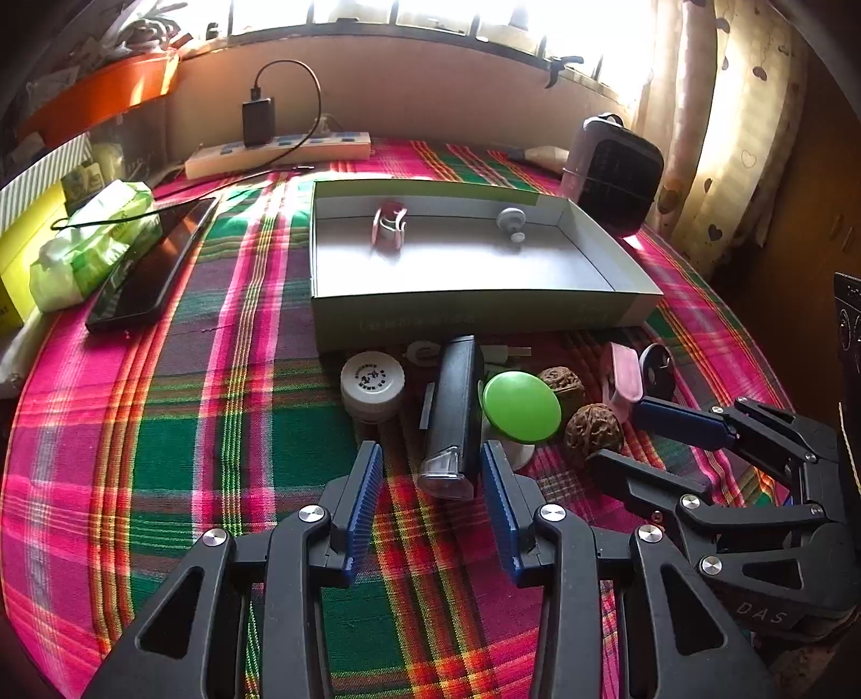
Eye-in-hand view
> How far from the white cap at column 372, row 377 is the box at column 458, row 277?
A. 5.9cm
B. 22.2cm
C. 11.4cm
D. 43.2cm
C
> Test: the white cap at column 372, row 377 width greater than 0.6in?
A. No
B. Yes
B
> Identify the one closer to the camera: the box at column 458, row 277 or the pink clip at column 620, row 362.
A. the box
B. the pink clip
B
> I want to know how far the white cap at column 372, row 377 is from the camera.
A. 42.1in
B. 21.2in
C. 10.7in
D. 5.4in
D
